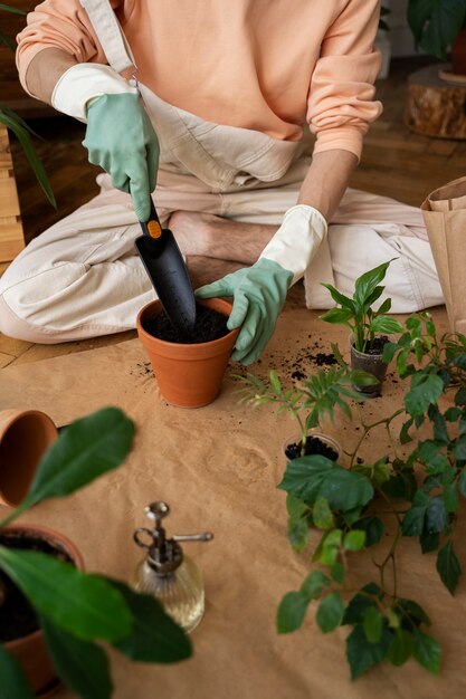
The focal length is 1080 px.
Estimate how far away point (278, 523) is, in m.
1.243
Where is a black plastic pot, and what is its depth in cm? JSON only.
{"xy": [369, 367], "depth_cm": 140.5}
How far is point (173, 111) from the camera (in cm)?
151.2
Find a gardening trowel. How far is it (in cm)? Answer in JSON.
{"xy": [168, 273], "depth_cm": 138.4}
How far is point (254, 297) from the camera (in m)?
1.367
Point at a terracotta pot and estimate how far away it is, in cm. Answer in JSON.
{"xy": [188, 360], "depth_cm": 132.3}
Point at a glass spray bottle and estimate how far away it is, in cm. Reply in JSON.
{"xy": [170, 570], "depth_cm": 109.0}
